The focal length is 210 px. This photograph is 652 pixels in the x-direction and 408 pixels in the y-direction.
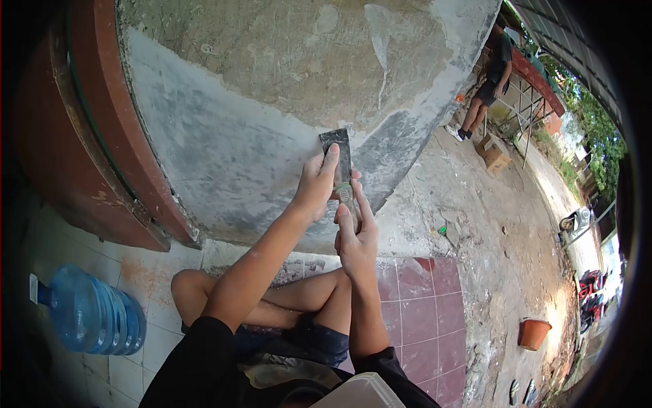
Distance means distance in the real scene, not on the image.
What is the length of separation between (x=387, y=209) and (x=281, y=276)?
63.1 centimetres

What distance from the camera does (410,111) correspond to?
0.935ft

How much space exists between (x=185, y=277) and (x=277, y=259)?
1.225 ft

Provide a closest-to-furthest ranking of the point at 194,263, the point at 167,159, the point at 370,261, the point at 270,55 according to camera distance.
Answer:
1. the point at 270,55
2. the point at 370,261
3. the point at 167,159
4. the point at 194,263

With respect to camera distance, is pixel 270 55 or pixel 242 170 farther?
pixel 242 170

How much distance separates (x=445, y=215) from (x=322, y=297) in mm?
971

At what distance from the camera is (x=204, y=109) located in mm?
295

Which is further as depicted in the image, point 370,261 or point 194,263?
point 194,263

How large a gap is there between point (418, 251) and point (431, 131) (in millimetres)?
786

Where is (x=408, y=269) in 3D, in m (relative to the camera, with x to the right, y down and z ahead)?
(0.422, 0.282, 0.842)

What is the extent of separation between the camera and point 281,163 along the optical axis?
0.406m

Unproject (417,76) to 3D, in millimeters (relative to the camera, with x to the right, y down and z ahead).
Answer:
(150, -188, 231)

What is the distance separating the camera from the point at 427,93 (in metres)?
0.253

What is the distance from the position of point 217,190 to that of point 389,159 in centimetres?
40.6

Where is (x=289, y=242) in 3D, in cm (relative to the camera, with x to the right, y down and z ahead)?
(-3.8, 5.6, 31.5)

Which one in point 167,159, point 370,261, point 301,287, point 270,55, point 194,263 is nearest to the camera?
point 270,55

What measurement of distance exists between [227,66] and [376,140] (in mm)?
275

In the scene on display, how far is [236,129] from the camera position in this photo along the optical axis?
1.096 feet

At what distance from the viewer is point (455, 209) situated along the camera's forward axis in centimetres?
115.2

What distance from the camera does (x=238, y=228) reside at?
65.4 cm

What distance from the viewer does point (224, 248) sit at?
75.4 cm

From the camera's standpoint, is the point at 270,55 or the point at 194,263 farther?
the point at 194,263

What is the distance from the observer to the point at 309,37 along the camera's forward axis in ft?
0.667
